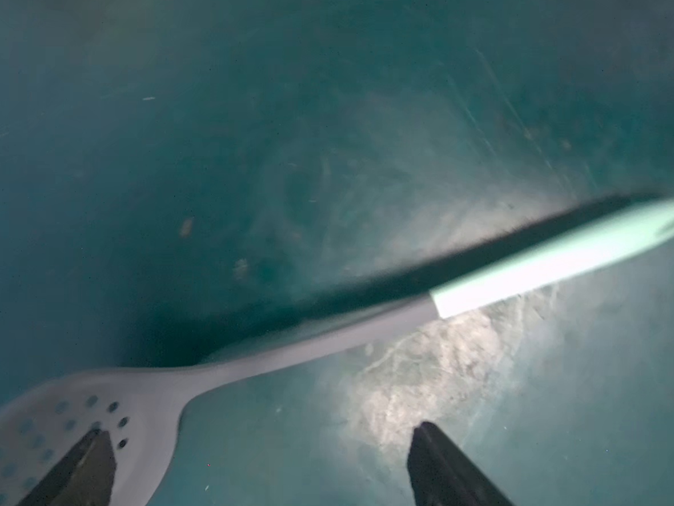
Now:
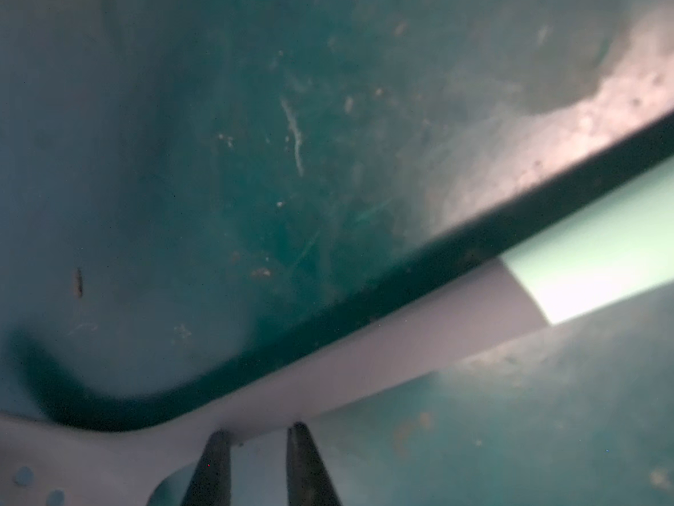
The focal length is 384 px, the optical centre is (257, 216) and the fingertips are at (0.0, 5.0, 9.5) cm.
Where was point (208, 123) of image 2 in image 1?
[286, 156]
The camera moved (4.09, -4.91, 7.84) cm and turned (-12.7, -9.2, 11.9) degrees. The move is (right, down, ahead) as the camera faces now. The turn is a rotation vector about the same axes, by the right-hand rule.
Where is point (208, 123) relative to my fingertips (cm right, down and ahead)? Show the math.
In image 1: (286, 156)
Lens distortion: small
Without the rotation = (286, 156) rotated by (12.7, 9.2, -11.9) degrees = (329, 50)
Shift in x = 329 − 208 = 121 px
Pixels from centre = 329 − 257 = 72 px
Depth = (focal length × move right − pixels from centre × move ahead) ÷ shift = (384 × 4.09 − 72 × 7.84) ÷ 121 = (1570.56 − 564.48) ÷ 121 = 1006.08 ÷ 121 = 8.3 cm
Right of the camera = (x − centre x) × depth ÷ focal length = (208 − 257) × 8.3 ÷ 384 = -1.1 cm
Down from the camera = (y − centre y) × depth ÷ focal length = (123 − 216) × 8.3 ÷ 384 = -2.0 cm
Offset = (right, down, depth) − fingertips = (-1.1, -2.0, 8.3) − (0.0, 5.0, 9.5) = (-1.1, -7.0, -1.2) cm
If I closed now, would that point be between the fingertips? no
